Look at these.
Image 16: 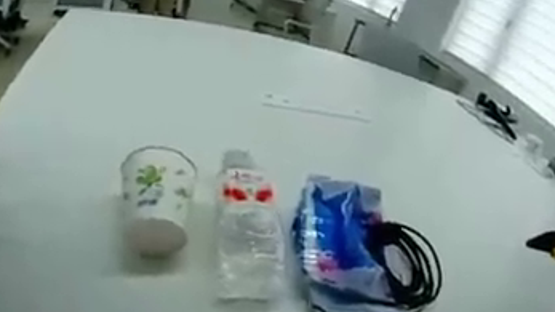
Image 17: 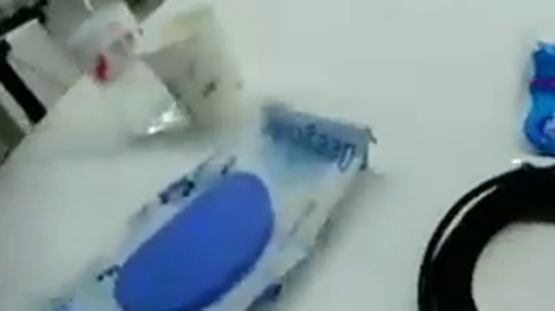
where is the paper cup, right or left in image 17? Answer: left
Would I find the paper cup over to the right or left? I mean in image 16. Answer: left
